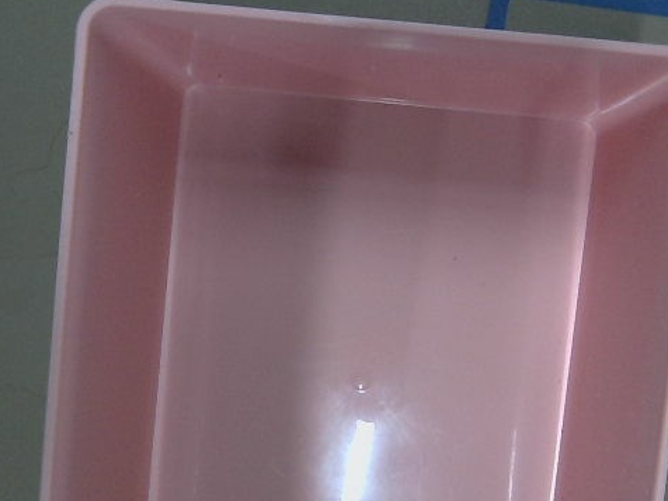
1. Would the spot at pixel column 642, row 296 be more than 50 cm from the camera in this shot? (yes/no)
no
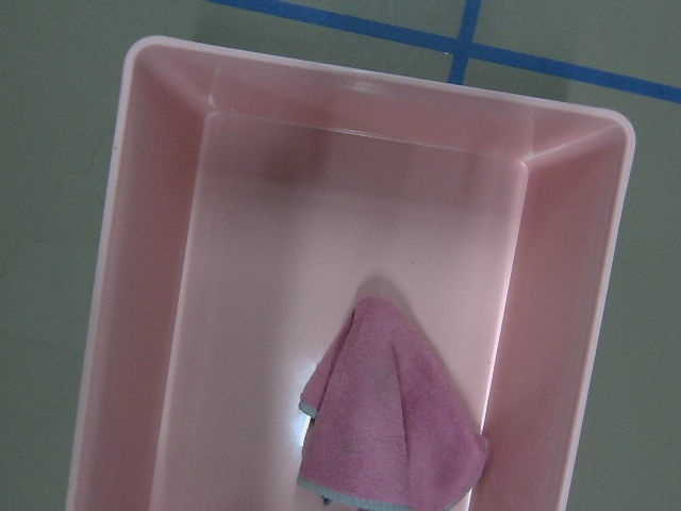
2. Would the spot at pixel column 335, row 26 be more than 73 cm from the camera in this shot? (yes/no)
no
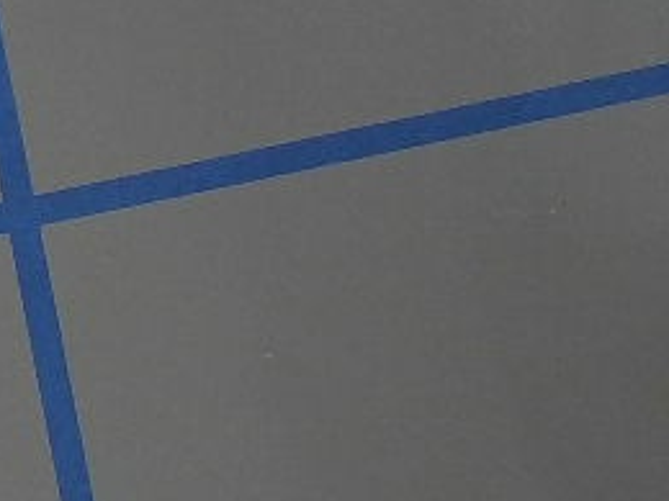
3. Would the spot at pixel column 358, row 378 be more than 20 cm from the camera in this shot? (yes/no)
yes
